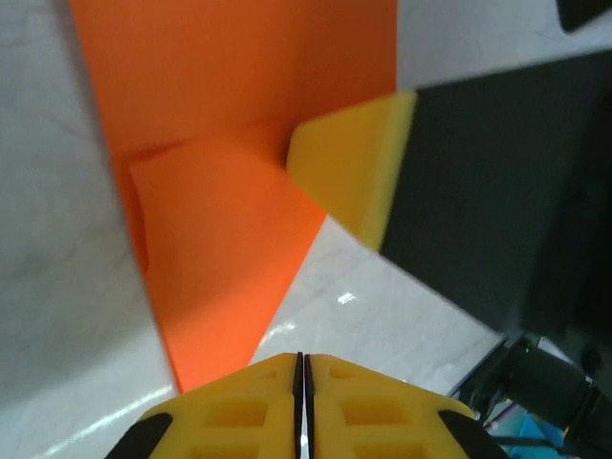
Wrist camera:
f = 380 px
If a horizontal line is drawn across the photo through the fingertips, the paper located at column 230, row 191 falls above it.
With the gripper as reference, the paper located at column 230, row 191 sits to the left.
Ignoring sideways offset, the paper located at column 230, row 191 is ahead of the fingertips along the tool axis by 27 millimetres.
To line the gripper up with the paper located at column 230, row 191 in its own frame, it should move 19 millimetres left and 38 millimetres up.
